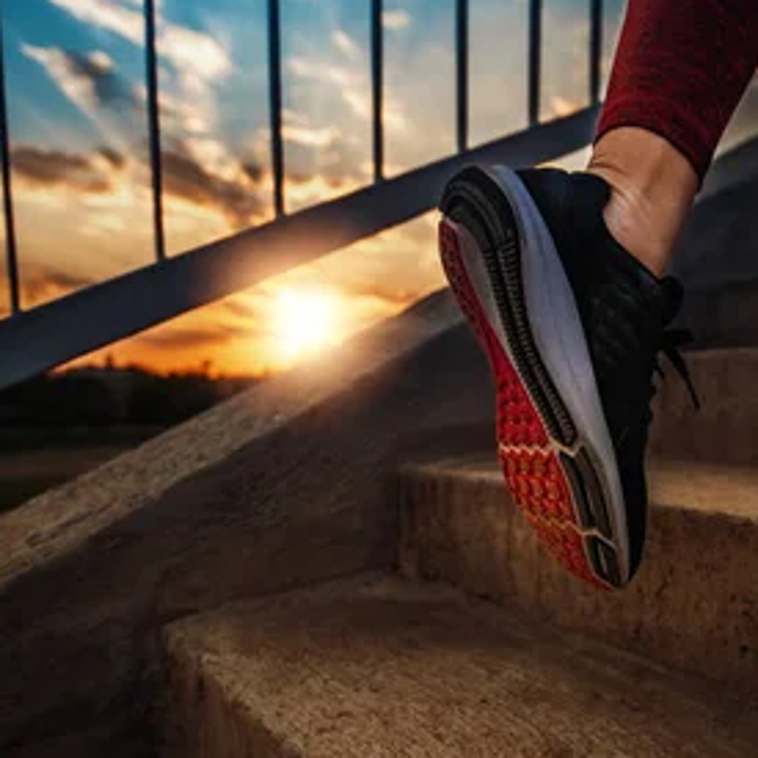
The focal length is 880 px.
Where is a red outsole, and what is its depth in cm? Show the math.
Position in the image: (522, 434)
Edges: (442, 224), (582, 580)
Span in pixels = sqrt((582 - 442)^2 + (580 - 224)^2) = 383 px
True span ≈ 22.1 cm
Distance = focal length * true span / span in pixels = 880 * 22.1 / 383 = 50.8 cm
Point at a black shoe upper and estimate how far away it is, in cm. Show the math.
Position in the image: (613, 321)
Edges: (577, 175), (638, 563)
Span in pixels = sqrt((638 - 577)^2 + (563 - 175)^2) = 393 px
True span ≈ 22.5 cm
Distance = focal length * true span / span in pixels = 880 * 22.5 / 393 = 50.4 cm
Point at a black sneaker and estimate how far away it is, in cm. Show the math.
Position in the image: (566, 356)
Edges: (522, 175), (616, 588)
Span in pixels = sqrt((616 - 522)^2 + (588 - 175)^2) = 424 px
True span ≈ 23.8 cm
Distance = focal length * true span / span in pixels = 880 * 23.8 / 424 = 49.4 cm
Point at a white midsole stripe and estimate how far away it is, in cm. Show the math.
Position in the image: (566, 348)
Edges: (508, 169), (632, 571)
Span in pixels = sqrt((632 - 508)^2 + (571 - 169)^2) = 421 px
True span ≈ 23.2 cm
Distance = focal length * true span / span in pixels = 880 * 23.2 / 421 = 48.5 cm
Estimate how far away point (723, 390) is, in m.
0.725
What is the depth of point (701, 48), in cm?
50.2
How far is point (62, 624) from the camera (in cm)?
67.7
